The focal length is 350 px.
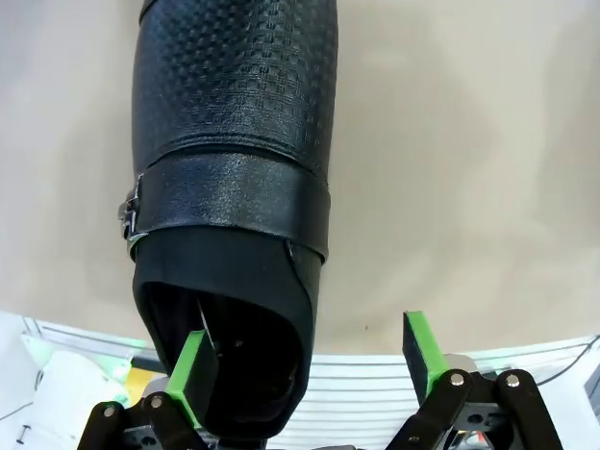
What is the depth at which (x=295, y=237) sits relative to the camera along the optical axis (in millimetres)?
108

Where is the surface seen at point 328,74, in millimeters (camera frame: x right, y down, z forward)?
(11, -58, 126)

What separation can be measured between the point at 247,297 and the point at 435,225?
13.5 centimetres

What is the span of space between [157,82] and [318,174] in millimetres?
68

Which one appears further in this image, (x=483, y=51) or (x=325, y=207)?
(x=483, y=51)

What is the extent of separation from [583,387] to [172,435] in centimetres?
66.1

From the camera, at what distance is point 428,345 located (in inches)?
4.36

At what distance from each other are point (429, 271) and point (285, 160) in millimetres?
140

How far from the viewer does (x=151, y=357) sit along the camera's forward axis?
0.46 metres

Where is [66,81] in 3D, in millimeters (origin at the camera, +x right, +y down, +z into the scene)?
(-133, -83, 156)

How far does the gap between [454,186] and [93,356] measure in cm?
54.1

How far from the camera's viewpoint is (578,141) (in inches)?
6.43

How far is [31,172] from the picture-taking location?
0.18 metres

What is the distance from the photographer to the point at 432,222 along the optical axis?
19.3cm

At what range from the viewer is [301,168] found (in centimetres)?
11.4

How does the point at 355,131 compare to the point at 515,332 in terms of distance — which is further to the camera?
the point at 515,332

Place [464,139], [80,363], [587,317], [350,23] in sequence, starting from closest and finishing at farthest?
[350,23] → [464,139] → [587,317] → [80,363]

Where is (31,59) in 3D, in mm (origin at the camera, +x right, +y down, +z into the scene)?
(-162, -100, 147)

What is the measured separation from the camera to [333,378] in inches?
18.21

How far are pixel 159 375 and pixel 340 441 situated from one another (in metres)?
0.35

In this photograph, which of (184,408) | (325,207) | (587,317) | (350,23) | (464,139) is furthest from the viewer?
(587,317)

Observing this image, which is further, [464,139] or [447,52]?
[464,139]

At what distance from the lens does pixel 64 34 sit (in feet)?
0.47
